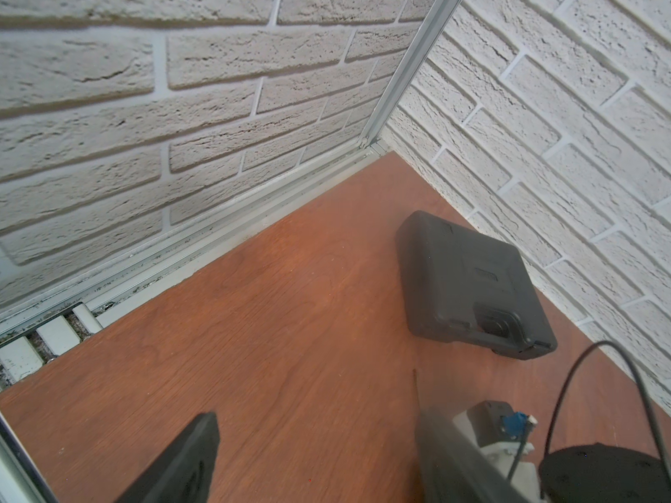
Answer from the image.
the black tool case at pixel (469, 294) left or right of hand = Right.
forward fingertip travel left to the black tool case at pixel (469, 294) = 274 millimetres.
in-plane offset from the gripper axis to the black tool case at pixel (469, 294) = Right: 213 millimetres / down: 139 millimetres.
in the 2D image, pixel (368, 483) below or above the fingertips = Below.
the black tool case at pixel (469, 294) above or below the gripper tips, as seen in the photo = Above.
